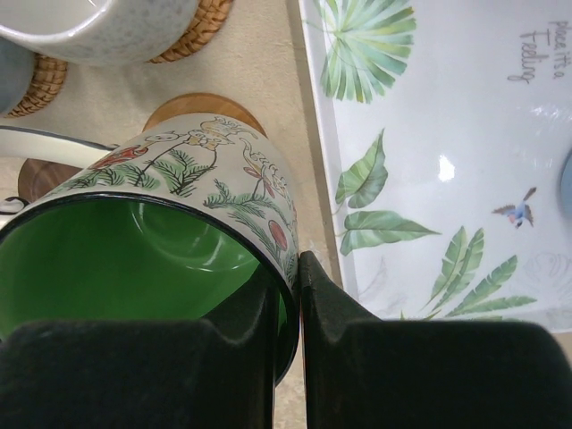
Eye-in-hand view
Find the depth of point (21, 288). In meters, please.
0.118 meters
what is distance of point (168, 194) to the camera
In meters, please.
0.098 meters
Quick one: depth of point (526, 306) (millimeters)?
287 millimeters
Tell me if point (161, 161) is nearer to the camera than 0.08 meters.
no
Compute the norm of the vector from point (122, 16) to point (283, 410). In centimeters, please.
35.8 centimeters
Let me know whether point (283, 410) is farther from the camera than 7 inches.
yes
